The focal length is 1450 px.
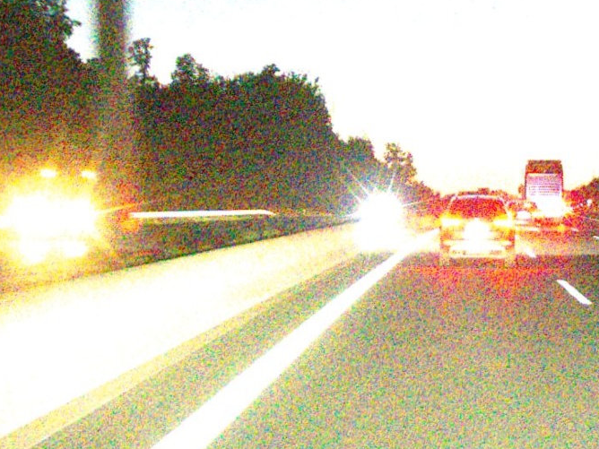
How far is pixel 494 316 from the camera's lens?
19.0m

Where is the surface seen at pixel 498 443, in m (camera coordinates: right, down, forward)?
(1.27, 1.34, 9.23)

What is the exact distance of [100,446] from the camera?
9204mm

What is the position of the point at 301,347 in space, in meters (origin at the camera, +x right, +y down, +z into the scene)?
(0.03, 1.22, 15.25)

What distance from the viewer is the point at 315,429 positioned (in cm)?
990

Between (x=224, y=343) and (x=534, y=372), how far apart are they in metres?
3.83

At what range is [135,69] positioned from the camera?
58.1 ft

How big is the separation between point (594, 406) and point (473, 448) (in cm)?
217

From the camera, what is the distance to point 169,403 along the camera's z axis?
1105 centimetres

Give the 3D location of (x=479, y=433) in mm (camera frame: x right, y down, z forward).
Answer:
(1201, 1338, 9675)

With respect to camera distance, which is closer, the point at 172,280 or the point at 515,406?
the point at 515,406

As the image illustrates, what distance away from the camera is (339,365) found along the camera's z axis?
13.7 metres

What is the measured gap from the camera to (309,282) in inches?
1056

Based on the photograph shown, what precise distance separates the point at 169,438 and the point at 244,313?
9802mm

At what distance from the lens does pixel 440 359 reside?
14.0 meters

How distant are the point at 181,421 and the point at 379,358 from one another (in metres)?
4.44

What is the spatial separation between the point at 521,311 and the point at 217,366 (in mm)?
7478

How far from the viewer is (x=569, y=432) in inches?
383

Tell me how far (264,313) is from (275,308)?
1017 mm
